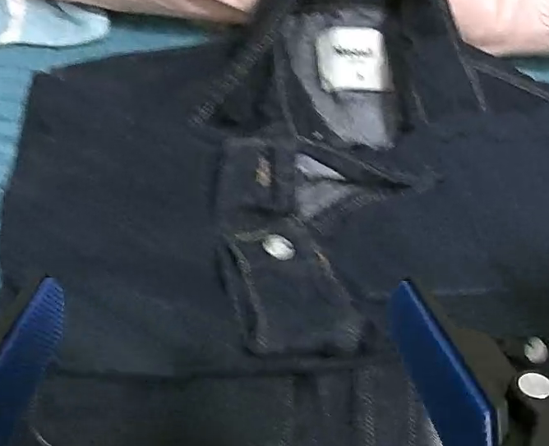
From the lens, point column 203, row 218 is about 282 millimetres away.
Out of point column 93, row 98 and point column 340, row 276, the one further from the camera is point column 93, row 98.
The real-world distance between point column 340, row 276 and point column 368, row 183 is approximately 57 millimetres.
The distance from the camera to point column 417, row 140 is 313 millimetres.
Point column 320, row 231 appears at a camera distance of 285 millimetres.
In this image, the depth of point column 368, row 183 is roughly 290 millimetres.
